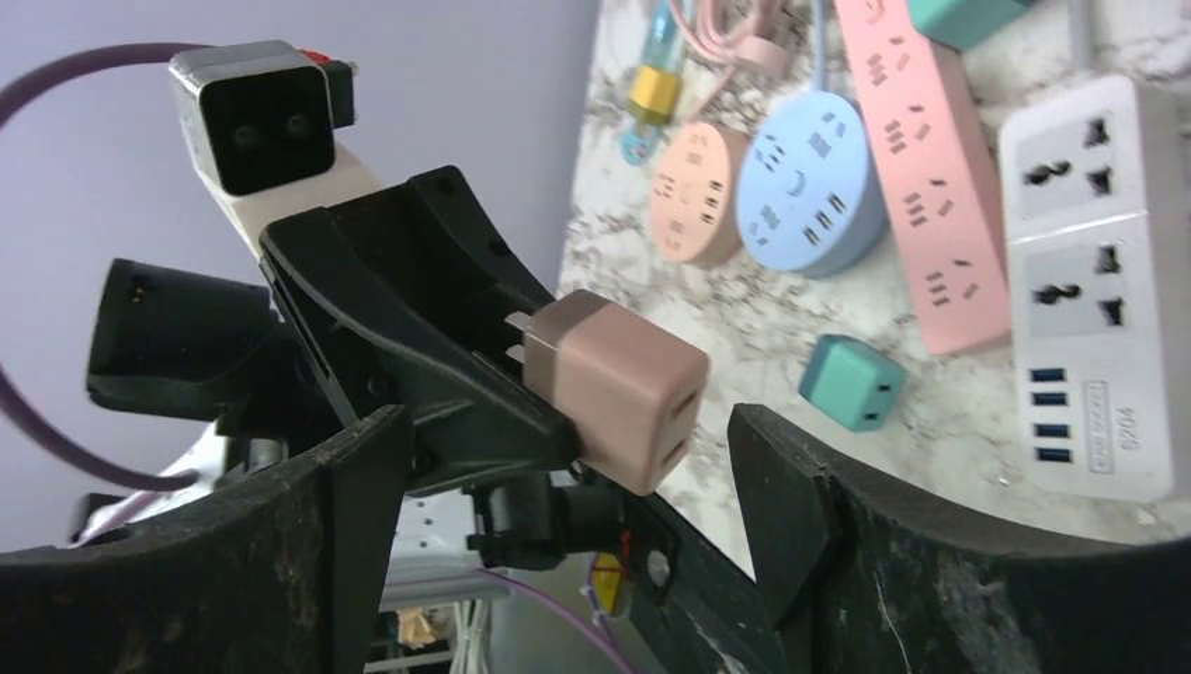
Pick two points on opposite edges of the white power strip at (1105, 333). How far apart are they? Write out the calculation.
Real size ≈ 15.6 cm
Endpoints: (1086, 83), (1118, 499)
Apparent size = √((1118 − 1086)² + (499 − 83)²) = 417 px
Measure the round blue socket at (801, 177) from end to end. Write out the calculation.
Real size ≈ 11.2 cm
Endpoints: (782, 105), (827, 274)
Apparent size = √((827 − 782)² + (274 − 105)²) = 175 px
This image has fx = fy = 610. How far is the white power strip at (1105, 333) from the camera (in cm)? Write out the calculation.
Distance = focal length × real size ÷ apparent size = 610 × 15.6 ÷ 417 = 22.8 cm
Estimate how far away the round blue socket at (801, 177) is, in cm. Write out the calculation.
Distance = focal length × real size ÷ apparent size = 610 × 11.2 ÷ 175 = 39.0 cm
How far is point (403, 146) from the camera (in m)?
0.699
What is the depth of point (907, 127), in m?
0.302
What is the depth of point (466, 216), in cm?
22.3
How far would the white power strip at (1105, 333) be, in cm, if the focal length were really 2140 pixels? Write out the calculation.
Distance = focal length × real size ÷ apparent size = 2140 × 15.6 ÷ 417 = 80.1 cm
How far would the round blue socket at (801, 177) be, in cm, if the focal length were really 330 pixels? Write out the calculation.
Distance = focal length × real size ÷ apparent size = 330 × 11.2 ÷ 175 = 21.1 cm
